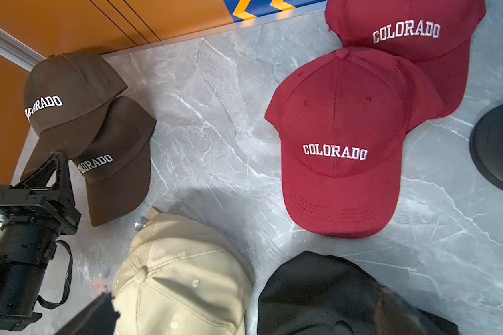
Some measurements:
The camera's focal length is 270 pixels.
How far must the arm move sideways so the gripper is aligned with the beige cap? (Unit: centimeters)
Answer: 7.7 centimetres to the left
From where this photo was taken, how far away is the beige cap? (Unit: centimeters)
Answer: 32.5 centimetres
